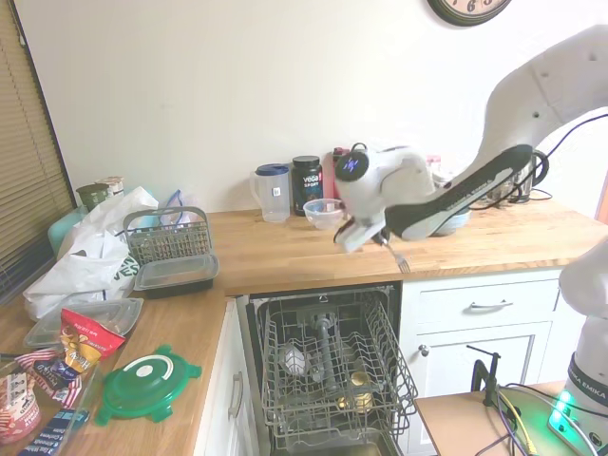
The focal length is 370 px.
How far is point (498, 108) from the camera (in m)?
0.579
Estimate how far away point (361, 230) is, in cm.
83.6
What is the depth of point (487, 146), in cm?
58.7
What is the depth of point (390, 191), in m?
0.689
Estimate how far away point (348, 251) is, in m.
0.870
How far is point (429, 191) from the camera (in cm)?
65.7
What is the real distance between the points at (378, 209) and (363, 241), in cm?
13.5
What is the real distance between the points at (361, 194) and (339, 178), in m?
0.051
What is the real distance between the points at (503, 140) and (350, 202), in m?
0.281
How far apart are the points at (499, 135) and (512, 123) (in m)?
0.024
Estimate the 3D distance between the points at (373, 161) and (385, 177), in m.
0.043
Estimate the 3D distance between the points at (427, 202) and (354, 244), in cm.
25.9
